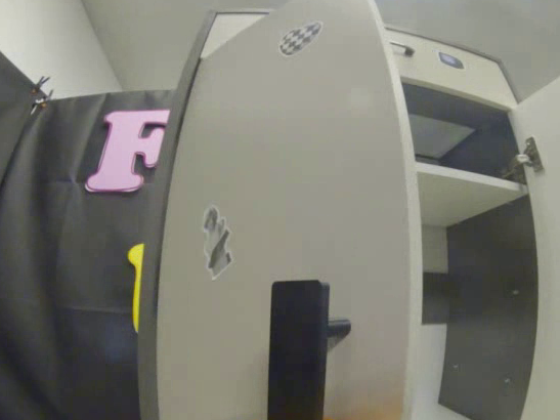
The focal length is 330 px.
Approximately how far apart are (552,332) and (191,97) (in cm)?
58.7

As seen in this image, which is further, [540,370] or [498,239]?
[498,239]

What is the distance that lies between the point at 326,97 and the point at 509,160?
1.399 ft

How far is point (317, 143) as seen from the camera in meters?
0.20

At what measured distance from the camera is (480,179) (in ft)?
1.38

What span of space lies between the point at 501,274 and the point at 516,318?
9.3 cm

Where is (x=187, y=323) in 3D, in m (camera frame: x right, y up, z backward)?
(-0.078, -0.105, -0.249)

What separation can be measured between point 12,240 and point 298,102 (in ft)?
3.21

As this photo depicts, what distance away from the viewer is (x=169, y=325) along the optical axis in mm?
274

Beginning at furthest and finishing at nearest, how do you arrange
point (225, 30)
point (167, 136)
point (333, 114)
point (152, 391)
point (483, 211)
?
point (483, 211), point (225, 30), point (167, 136), point (152, 391), point (333, 114)

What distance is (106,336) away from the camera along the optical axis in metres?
0.73

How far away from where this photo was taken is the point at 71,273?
771 millimetres

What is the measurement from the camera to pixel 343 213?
0.544 ft

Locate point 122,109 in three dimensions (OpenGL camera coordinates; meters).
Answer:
(-0.548, 0.426, -1.019)

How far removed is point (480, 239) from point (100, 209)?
37.79 inches

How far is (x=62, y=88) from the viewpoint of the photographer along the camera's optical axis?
154.3cm

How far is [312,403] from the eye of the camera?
100mm

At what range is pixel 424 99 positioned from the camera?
0.48 m

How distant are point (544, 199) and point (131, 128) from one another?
109.6cm

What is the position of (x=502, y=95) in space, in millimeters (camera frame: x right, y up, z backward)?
(382, 249, -449)

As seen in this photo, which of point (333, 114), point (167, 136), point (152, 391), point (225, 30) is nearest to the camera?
point (333, 114)

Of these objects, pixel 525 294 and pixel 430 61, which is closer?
pixel 525 294

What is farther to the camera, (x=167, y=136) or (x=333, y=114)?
(x=167, y=136)
